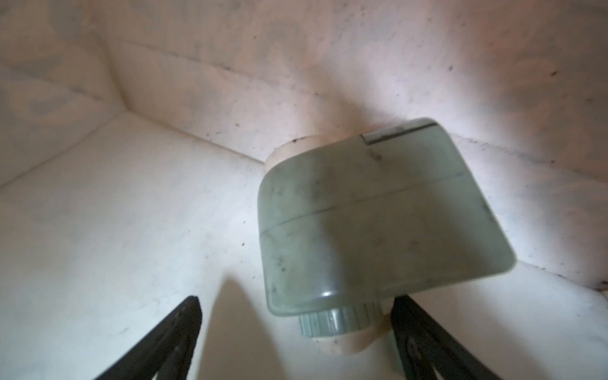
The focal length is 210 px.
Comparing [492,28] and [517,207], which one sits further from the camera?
[517,207]

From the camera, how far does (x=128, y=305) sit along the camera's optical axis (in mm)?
105

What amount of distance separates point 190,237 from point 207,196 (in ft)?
0.084

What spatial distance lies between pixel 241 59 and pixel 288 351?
0.449 feet

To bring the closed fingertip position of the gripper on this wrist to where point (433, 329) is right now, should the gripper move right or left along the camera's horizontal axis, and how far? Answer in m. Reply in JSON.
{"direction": "right", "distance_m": 0.046}

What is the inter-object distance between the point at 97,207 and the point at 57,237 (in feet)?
0.073

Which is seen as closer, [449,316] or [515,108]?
[515,108]

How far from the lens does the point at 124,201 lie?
0.430ft

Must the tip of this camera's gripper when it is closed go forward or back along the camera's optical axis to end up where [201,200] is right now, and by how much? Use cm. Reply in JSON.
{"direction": "forward", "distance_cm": 3.9}

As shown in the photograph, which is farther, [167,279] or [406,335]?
[167,279]

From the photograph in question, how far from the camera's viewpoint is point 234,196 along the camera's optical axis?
0.449ft

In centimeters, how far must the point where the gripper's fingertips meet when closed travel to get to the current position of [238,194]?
7.4

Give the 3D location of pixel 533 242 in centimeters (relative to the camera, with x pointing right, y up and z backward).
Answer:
(13.1, -2.9, -11.8)

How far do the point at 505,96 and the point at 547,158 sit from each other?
35 millimetres

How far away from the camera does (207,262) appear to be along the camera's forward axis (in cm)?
11.7

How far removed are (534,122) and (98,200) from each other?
0.225m

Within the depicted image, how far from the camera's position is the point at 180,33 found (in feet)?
0.379

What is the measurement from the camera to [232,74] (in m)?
0.120

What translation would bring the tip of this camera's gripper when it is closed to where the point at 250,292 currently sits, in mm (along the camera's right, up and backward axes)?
(-25, -1, -15)

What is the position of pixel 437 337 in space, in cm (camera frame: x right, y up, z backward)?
(4.6, -4.6, -7.0)

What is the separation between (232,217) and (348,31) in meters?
0.108

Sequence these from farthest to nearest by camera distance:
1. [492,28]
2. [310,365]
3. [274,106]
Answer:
[274,106], [310,365], [492,28]

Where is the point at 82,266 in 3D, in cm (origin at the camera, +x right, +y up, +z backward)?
(-11.4, -4.0, -11.2)

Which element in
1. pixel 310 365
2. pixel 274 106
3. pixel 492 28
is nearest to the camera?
pixel 492 28

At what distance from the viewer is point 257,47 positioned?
107 millimetres

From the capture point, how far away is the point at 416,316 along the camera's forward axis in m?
0.081

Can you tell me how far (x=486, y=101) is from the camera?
8.8 centimetres
